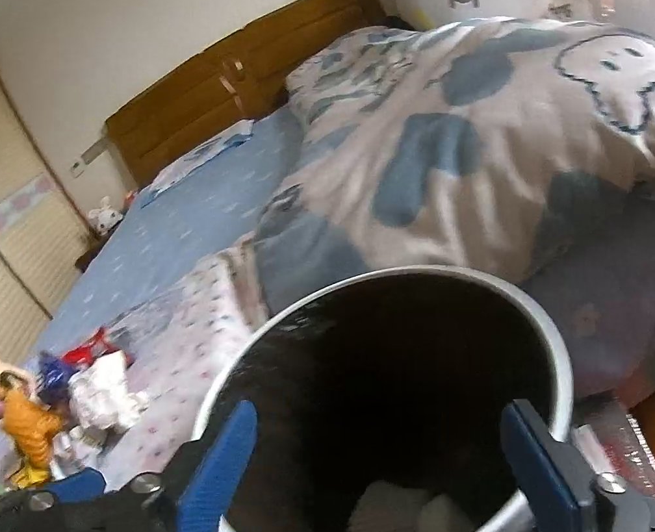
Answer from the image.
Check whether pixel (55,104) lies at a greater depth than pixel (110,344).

Yes.

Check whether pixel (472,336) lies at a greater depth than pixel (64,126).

No.

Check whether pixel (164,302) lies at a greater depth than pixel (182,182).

No.

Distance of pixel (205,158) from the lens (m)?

1.89 meters.

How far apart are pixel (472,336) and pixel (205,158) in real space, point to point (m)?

1.89 meters.

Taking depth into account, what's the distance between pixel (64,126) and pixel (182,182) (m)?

1.26 meters.

